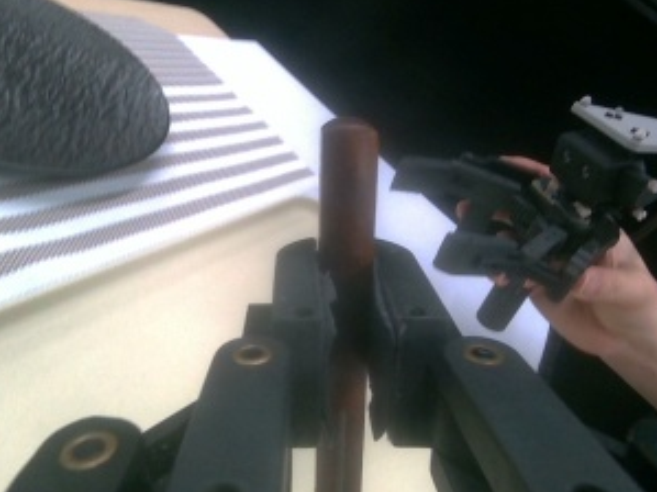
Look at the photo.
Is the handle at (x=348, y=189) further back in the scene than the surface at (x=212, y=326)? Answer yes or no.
No
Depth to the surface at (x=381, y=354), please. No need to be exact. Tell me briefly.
Around 80 millimeters.
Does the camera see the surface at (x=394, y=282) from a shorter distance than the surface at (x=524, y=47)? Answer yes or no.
Yes
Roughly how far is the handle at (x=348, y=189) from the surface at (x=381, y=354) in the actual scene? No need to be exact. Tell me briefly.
~30 millimeters
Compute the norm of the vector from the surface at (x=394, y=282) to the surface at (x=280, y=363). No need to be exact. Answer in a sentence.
That's roughly 29 millimeters.
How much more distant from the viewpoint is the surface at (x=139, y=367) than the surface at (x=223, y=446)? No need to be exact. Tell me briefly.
Around 169 millimeters deeper.
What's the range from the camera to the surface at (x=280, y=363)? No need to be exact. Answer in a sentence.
It's roughly 65 millimeters from the lens.
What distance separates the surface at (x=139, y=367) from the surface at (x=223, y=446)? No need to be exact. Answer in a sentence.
That's roughly 190 millimeters.
